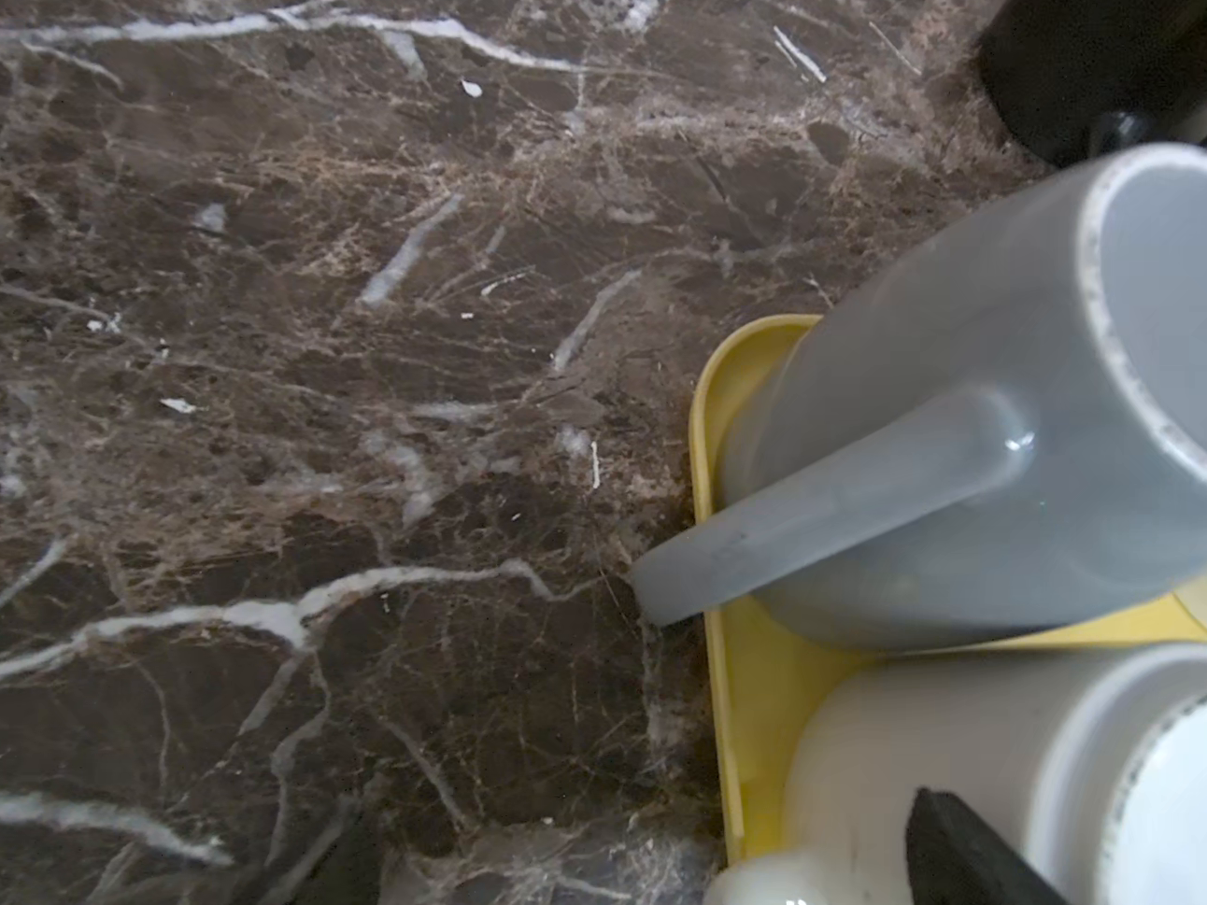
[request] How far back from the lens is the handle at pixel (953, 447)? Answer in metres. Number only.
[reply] 0.090
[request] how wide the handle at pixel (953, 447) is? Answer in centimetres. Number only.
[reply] 1.4
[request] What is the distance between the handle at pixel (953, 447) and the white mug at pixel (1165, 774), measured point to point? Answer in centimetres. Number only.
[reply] 5.3
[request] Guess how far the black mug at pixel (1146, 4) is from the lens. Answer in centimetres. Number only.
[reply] 19.4
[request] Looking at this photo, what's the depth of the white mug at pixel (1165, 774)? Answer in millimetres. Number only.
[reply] 89
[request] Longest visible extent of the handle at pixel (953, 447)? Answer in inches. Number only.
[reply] 2.9
